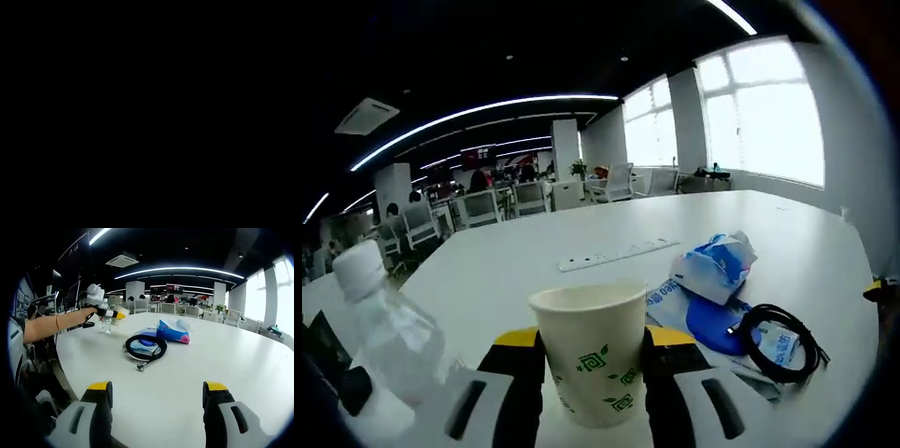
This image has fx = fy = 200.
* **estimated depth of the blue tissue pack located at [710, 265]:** 218 millimeters
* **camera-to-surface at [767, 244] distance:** 392 millimeters
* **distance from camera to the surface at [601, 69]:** 2448 millimeters
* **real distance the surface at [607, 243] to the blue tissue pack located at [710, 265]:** 304 millimeters
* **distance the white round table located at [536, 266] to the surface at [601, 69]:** 3552 millimeters
